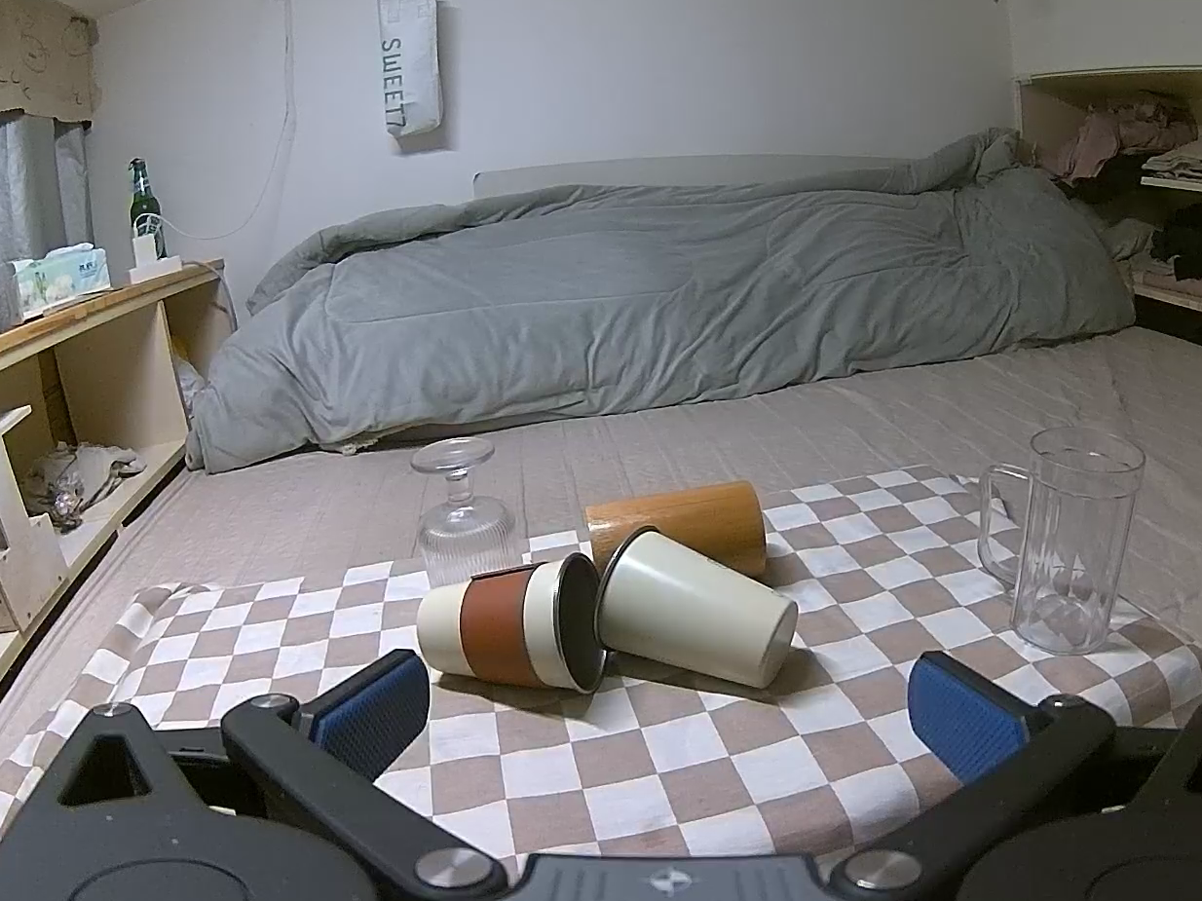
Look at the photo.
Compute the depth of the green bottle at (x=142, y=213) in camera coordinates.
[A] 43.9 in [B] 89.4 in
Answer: A
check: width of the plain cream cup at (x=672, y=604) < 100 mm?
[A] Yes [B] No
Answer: A
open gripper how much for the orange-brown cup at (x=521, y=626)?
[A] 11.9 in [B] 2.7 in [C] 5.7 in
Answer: B
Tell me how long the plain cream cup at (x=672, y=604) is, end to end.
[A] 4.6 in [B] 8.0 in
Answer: A
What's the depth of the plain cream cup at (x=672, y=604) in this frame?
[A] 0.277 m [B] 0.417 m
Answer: B
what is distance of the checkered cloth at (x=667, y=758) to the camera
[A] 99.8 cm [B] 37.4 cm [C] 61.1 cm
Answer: B
